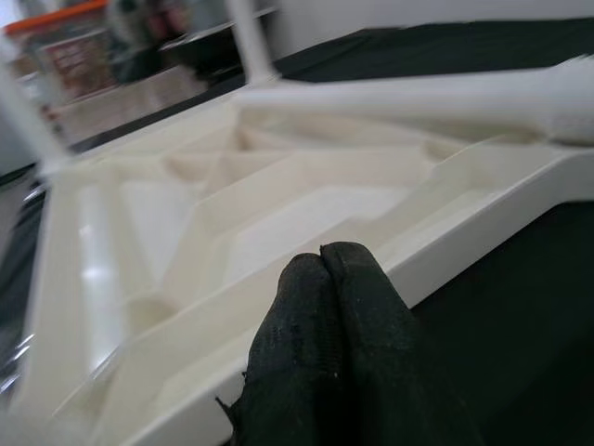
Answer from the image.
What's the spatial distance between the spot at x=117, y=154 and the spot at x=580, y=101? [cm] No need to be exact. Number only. 49
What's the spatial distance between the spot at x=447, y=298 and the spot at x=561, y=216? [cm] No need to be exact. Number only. 9
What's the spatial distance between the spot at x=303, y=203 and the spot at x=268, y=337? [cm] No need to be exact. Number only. 23
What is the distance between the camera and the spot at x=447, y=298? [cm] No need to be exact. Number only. 20
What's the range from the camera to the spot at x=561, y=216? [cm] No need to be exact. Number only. 22
